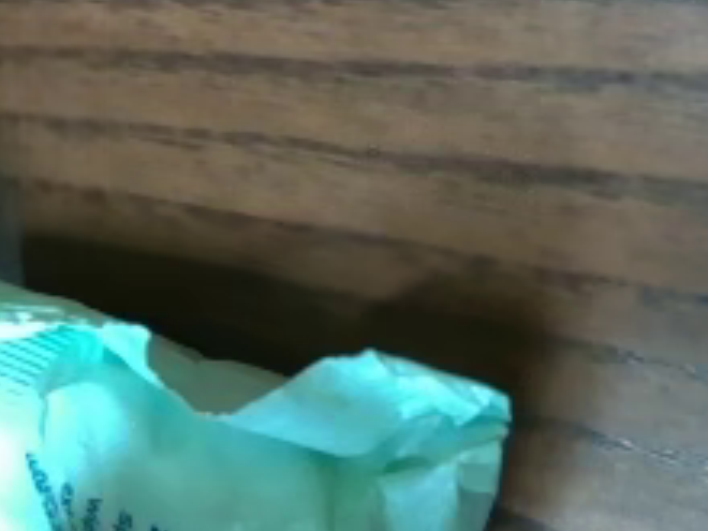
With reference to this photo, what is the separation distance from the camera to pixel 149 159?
106 mm

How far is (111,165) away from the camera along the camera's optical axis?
109mm

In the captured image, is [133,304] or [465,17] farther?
[133,304]

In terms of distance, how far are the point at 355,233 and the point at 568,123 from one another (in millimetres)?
23

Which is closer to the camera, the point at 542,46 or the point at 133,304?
the point at 542,46

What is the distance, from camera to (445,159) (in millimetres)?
89

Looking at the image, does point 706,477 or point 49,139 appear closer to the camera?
point 706,477

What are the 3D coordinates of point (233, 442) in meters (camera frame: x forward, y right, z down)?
(0.085, -0.010, 0.015)

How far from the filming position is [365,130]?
92 mm

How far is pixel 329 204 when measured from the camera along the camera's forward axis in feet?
0.316

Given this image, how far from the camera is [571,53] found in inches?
3.16

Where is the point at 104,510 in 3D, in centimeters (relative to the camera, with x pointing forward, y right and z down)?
(8.8, -2.1, 2.1)

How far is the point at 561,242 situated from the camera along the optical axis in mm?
86

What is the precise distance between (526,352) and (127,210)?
0.045 meters

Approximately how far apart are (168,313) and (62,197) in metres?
0.018

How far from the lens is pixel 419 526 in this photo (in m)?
0.085

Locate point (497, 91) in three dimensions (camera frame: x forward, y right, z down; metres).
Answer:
(0.084, 0.011, -0.013)

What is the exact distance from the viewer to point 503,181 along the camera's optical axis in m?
0.087

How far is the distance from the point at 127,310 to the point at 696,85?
0.217 ft
